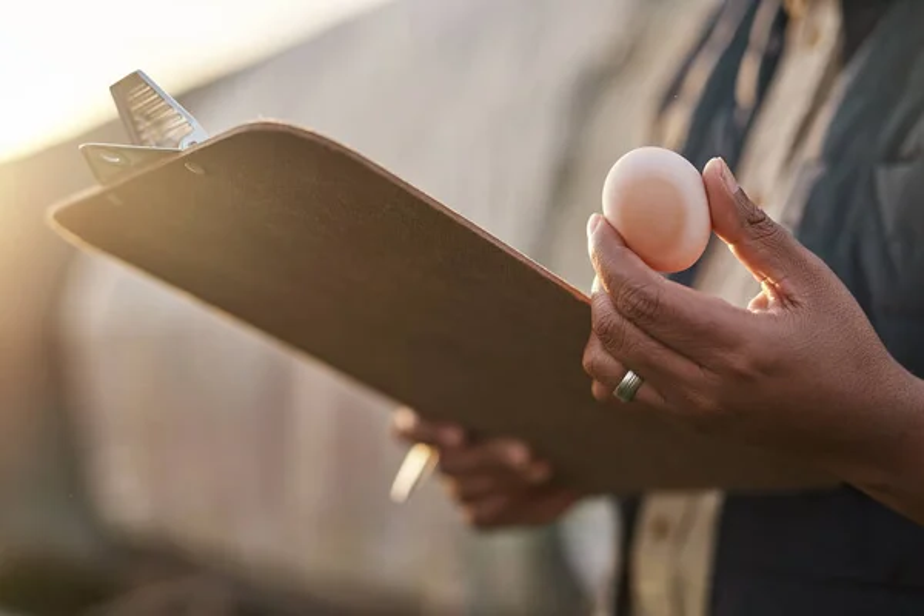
* **nearest to cam (the clipboard seen at (x=390, y=296)|the egg seen at (x=658, y=208)):** the egg
* **the clipboard seen at (x=390, y=296) real-world length:** 34.1 cm
* **the egg seen at (x=658, y=208) - width:** 4.7 cm
* **distance from the egg seen at (x=658, y=208) to the clipboard seen at (x=390, y=296):** 16.3 cm
